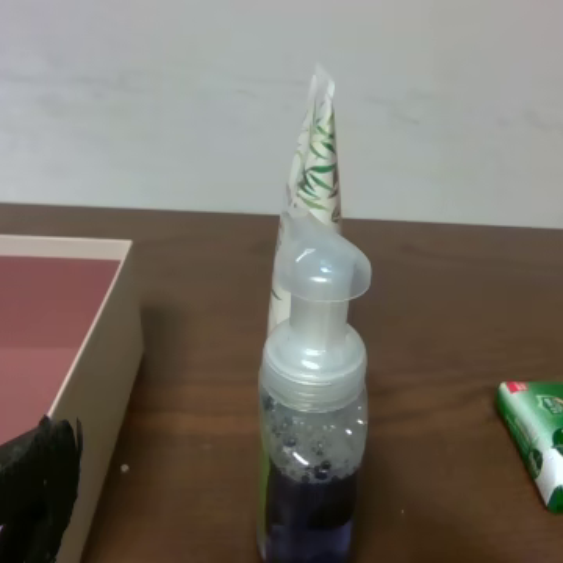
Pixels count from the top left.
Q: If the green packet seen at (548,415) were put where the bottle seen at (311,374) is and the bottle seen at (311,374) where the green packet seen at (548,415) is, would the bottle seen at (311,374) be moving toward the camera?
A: no
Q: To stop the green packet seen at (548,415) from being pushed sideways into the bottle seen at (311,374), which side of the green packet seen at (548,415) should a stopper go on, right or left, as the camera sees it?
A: left
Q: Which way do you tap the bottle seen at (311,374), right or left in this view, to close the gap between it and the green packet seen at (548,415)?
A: right
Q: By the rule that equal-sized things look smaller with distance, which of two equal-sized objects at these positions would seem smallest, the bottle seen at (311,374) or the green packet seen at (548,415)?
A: the green packet
